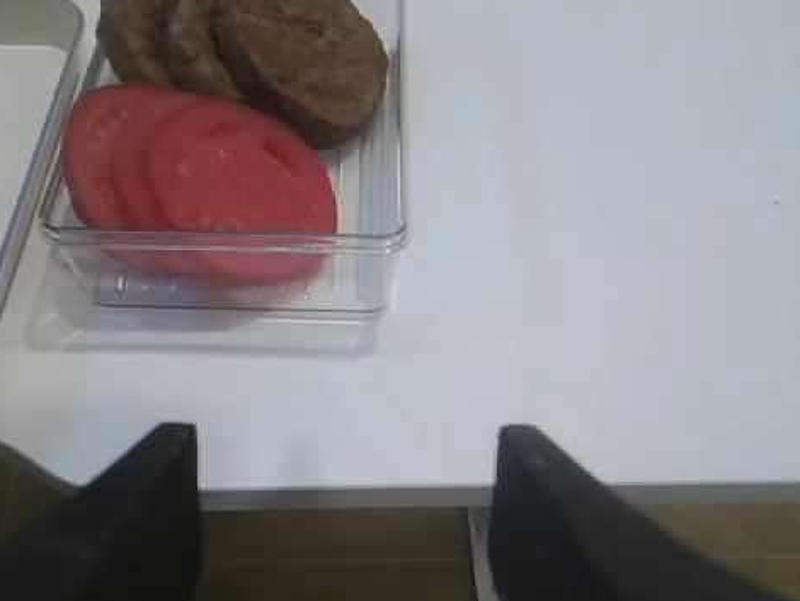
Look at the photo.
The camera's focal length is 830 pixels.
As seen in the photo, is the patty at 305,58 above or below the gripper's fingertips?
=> In the photo, the patty at 305,58 is above the gripper's fingertips.
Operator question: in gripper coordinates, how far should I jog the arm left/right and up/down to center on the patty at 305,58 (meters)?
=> It's 0.017 m to the left and 0.039 m up in the gripper's frame.
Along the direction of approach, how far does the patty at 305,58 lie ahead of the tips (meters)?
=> That'd be 0.265 m.
